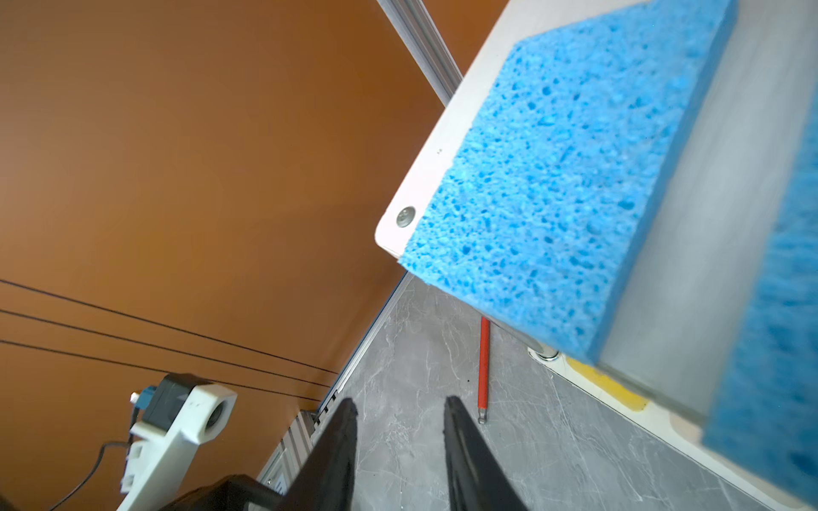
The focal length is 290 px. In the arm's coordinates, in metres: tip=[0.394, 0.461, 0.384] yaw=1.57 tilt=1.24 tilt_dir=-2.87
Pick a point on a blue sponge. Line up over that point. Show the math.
Blue sponge: at (526, 240)
Spot straight below the gripper: (597, 465)
Offset right in the picture ≈ 0.054 m (as if seen from straight overhead; perspective puts the point's pixel left of the landing spot)
Offset up in the picture ≈ 0.039 m
Picture right, in the arm's axes = (cos(yaw), sin(yaw)) = (cos(1.57), sin(1.57)) = (0.001, 1.000)
Picture up, in the arm's axes = (-sin(yaw), cos(yaw)) = (-1.000, 0.001)
Move = offset right × picture right + offset up × picture up = 0.054 × (0.001, 1.000) + 0.039 × (-1.000, 0.001) = (-0.039, 0.054) m
Target = tip + move = (0.394, 0.461) + (-0.039, 0.054) = (0.355, 0.515) m
Distance to move = √((-0.039)² + 0.054²) = 0.067 m
Lined up before moving (within 0.02 m)? 0.067 ≥ 0.02, so no
